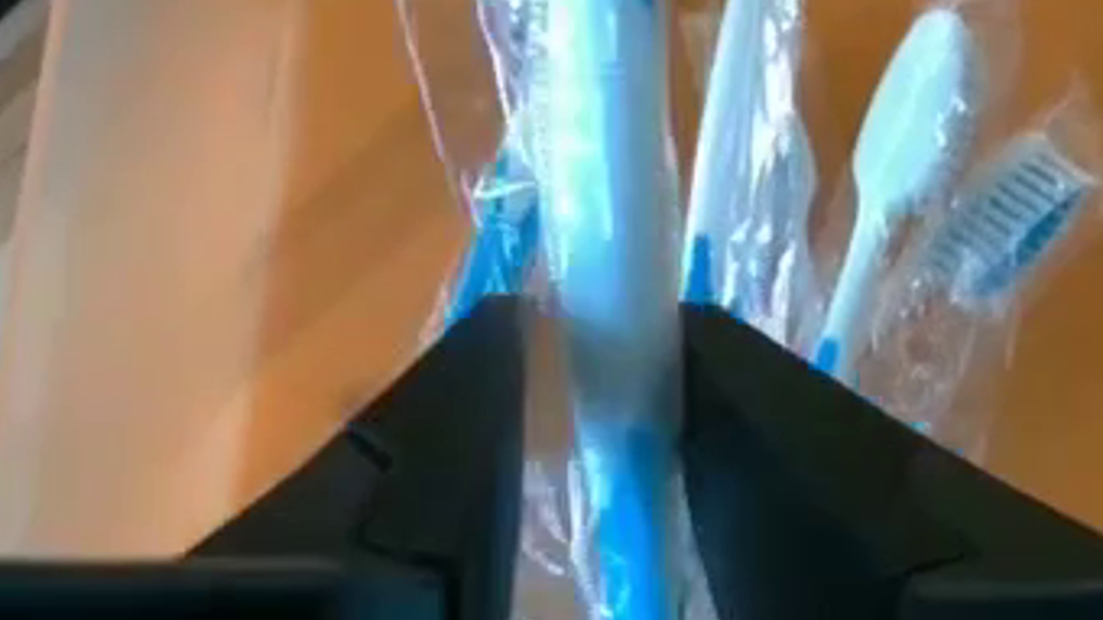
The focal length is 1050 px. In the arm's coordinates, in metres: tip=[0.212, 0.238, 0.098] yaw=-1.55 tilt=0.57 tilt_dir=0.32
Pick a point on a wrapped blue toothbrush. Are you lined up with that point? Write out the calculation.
Wrapped blue toothbrush: pixel (601, 355)
Spot straight below the gripper: (599, 367)
Error right in the picture ≈ 0.002 m
Error up in the picture ≈ 0.001 m
Picture right, in the arm's axes = (cos(yaw), sin(yaw)) = (cos(-1.55), sin(-1.55)) = (0.021, -1.000)
Picture up, in the arm's axes = (-sin(yaw), cos(yaw)) = (1.000, 0.021)
Move = error right × picture right + error up × picture up = 0.002 × (0.021, -1.000) + 0.001 × (1.000, 0.021) = (0.001, -0.002) m
Target = tip + move = (0.212, 0.238) + (0.001, -0.002) = (0.213, 0.236) m
Distance to move = √(0.001² + (-0.002)²) = 0.002 m
Lined up (within 0.02 m)? 0.002 < 0.02, so yes
